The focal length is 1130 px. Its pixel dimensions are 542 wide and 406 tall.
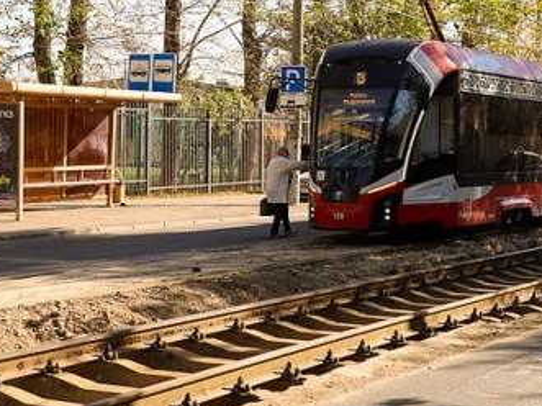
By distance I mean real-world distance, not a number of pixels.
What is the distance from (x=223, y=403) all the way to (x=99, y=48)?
23.6m

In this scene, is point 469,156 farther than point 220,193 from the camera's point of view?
No

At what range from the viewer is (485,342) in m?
10.0

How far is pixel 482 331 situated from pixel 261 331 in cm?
212

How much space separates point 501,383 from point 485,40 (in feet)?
110

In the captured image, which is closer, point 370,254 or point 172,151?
point 370,254

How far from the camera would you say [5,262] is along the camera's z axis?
50.7 ft

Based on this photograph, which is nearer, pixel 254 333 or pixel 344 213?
pixel 254 333

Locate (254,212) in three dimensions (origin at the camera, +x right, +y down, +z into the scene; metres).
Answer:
(-0.37, 0.20, 25.87)

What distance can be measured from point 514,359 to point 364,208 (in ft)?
26.9

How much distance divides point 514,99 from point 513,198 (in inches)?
69.8

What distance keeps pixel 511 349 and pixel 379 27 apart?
29629mm

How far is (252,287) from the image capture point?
41.4 ft

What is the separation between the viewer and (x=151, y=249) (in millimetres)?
17528

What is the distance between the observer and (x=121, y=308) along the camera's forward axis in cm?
1087

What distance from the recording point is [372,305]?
1186cm

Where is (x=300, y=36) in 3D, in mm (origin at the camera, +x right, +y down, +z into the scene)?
(703, -3977, 26874)

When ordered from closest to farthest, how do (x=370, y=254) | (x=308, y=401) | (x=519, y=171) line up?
(x=308, y=401) < (x=370, y=254) < (x=519, y=171)

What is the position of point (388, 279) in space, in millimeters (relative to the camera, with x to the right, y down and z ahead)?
(1340, 866, 12791)

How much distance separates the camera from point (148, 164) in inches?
1164

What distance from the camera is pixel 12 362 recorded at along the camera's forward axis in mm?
8089

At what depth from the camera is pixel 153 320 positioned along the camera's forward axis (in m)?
10.8

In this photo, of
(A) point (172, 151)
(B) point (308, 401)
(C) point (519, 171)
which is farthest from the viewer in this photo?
(A) point (172, 151)
